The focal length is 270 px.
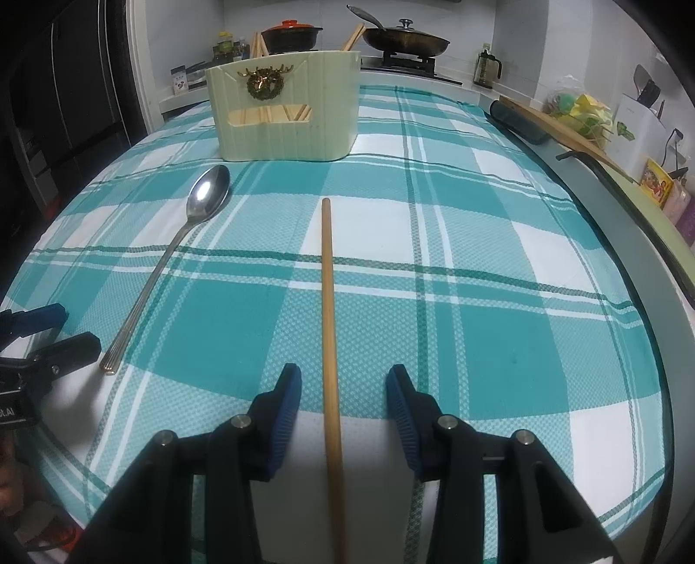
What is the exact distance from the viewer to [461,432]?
2.78 inches

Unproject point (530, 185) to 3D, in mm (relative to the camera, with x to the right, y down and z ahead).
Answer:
(241, -147, 257)

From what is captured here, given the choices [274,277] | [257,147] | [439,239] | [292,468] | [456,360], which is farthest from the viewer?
[257,147]

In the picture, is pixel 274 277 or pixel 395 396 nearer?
pixel 395 396

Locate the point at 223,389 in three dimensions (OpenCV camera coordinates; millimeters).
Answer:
(-59, 44, 117)

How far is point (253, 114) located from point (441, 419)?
29.7cm

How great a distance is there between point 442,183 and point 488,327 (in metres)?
0.164

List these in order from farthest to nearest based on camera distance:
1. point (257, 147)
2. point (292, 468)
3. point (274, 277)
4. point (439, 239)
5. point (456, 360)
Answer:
1. point (257, 147)
2. point (439, 239)
3. point (274, 277)
4. point (456, 360)
5. point (292, 468)

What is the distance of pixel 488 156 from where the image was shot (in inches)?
11.64

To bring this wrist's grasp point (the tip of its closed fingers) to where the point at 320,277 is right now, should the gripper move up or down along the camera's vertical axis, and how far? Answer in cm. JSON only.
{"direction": "up", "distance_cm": 5.0}

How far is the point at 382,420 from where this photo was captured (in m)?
0.111

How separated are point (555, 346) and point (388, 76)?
0.738 meters

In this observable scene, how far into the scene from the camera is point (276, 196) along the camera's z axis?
21.5 cm

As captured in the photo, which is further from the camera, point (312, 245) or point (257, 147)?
point (257, 147)

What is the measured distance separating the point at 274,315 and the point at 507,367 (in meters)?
0.133

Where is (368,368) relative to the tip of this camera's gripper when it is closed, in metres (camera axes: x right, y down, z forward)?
(0.011, -0.003, -0.003)

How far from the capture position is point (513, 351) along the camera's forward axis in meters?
0.130

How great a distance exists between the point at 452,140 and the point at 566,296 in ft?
0.940

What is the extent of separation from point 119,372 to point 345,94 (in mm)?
296

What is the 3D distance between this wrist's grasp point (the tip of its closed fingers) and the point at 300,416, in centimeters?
3.1

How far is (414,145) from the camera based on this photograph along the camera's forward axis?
0.294 metres

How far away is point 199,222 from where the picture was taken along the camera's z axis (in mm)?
195

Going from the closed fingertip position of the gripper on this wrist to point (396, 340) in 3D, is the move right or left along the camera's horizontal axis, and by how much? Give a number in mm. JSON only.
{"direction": "right", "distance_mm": 27}

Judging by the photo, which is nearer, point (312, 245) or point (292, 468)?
point (292, 468)

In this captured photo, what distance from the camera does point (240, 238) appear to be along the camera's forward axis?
7.16 inches

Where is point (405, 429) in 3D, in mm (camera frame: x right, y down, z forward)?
(23, 47, 87)

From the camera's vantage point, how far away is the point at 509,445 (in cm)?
6.5
